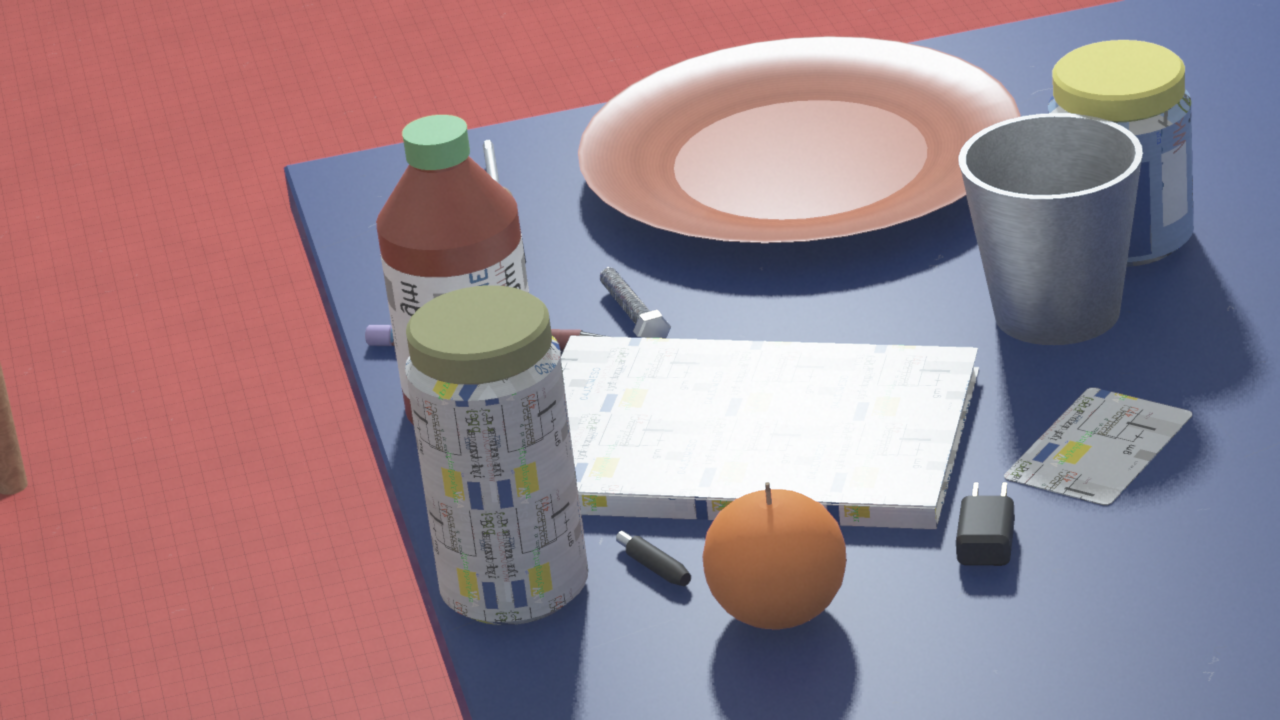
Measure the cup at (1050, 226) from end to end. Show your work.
Actual span ≈ 11.3 cm
Opposite edges: (1050, 114), (1050, 344)
Apparent span = 344 - 114 = 230 px
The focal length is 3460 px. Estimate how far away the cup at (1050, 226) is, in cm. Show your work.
Depth = focal length · actual span / apparent span = 3460 · 11.3 / 230 = 170.0 cm
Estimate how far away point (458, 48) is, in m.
3.920
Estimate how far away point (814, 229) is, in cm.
175.6
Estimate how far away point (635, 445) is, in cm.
160.0
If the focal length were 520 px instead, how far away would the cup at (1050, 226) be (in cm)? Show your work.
Depth = focal length · actual span / apparent span = 520 · 11.3 / 230 = 25.5 cm
